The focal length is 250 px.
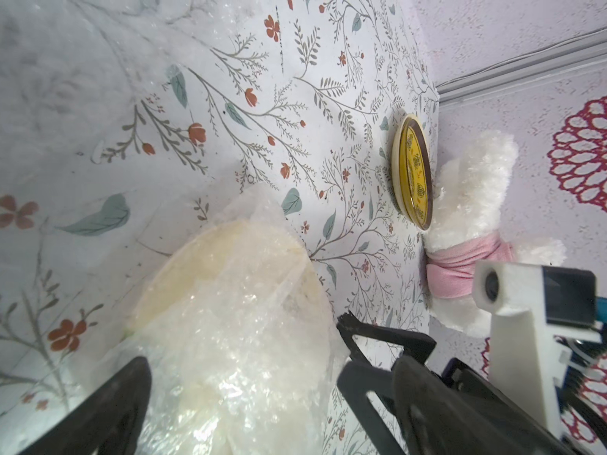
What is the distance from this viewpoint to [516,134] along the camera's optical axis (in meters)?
0.561

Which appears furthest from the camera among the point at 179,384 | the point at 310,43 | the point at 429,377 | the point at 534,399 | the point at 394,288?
the point at 394,288

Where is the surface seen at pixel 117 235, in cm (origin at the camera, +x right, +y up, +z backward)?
(-8.6, -0.3, -10.9)

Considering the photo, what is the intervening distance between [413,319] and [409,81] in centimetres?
37.4

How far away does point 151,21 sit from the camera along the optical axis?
0.394 ft

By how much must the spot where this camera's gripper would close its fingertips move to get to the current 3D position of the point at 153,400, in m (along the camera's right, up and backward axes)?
(-0.053, -0.020, -0.007)

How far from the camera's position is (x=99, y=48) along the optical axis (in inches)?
4.07

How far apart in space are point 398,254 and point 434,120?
0.334m

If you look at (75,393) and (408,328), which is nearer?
(75,393)

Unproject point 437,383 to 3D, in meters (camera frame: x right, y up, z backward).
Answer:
(0.041, -0.046, -0.085)

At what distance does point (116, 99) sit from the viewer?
0.108 meters

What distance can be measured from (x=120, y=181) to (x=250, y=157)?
0.269 ft

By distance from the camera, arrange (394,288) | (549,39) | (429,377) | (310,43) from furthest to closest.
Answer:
(549,39) → (394,288) → (310,43) → (429,377)

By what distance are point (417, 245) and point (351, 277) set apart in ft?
0.799

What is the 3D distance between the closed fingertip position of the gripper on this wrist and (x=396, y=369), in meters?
0.047

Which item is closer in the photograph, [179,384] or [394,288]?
[179,384]

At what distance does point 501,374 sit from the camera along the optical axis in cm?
16.8

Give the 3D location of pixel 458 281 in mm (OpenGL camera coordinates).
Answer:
(243, -79, -434)

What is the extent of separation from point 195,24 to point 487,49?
1.991ft

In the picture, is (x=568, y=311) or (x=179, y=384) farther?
(x=568, y=311)

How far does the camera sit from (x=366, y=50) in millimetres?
310

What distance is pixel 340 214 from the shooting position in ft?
0.867

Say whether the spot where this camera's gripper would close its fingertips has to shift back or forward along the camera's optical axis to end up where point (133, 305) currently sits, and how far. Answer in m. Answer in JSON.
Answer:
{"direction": "forward", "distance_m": 0.019}

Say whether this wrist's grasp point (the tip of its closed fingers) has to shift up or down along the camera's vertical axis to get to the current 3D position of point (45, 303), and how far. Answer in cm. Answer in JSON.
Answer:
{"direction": "up", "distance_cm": 2.1}

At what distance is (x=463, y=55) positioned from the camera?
0.544 metres

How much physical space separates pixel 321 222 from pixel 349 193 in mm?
62

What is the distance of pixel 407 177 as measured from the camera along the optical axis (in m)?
0.331
